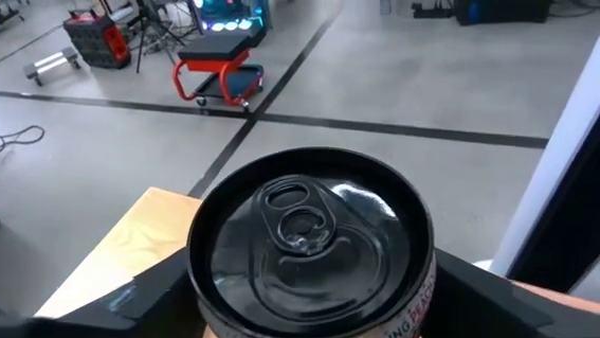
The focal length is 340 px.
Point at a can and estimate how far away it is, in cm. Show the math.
Location: (311, 255)
Edge pixels: (188, 264), (434, 264)
Size in pixels = 434 - 188 = 246 px
Actual size: about 5.4 cm
Depth = focal length * actual size / size in pixels = 340 * 5.4 / 246 = 7.5 cm
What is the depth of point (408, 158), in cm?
144.2
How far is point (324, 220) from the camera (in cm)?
8.0
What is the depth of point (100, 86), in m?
2.655
